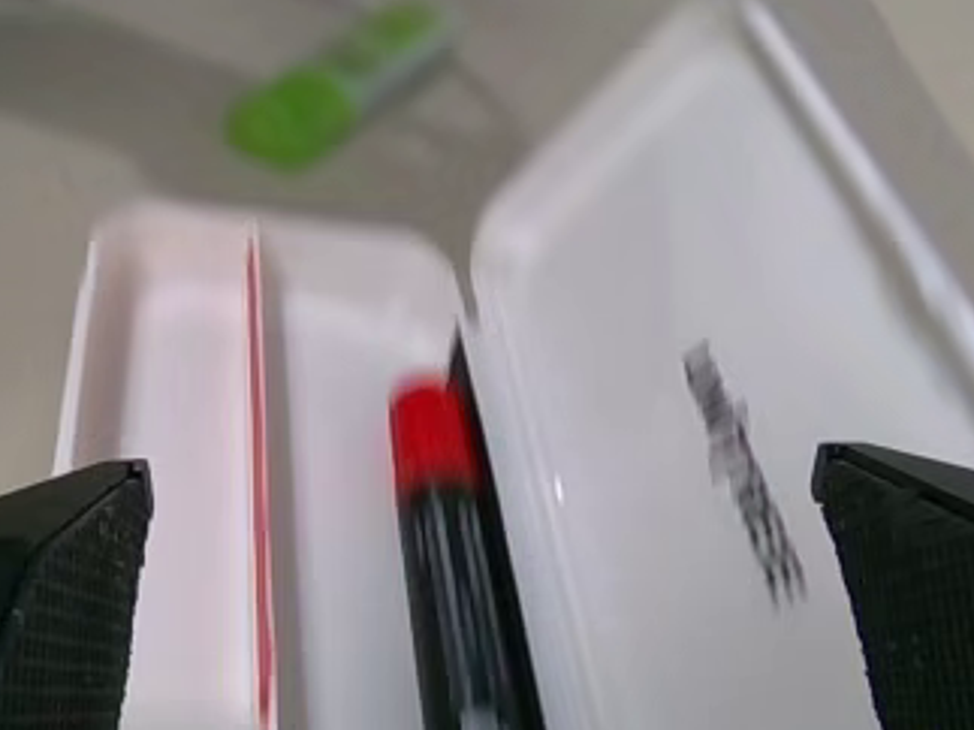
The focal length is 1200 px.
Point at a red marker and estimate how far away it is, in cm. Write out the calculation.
Pixel: (471, 692)
Endpoints: (419, 679), (530, 665)
Span in pixels = √((530 − 419)² + (679 − 665)²) = 112 px
Real span ≈ 1.9 cm
Depth = focal length × real span ÷ span in pixels = 1200 × 1.9 ÷ 112 = 20.4 cm
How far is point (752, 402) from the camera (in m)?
0.205
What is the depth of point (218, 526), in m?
0.239
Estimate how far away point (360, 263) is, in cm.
28.6
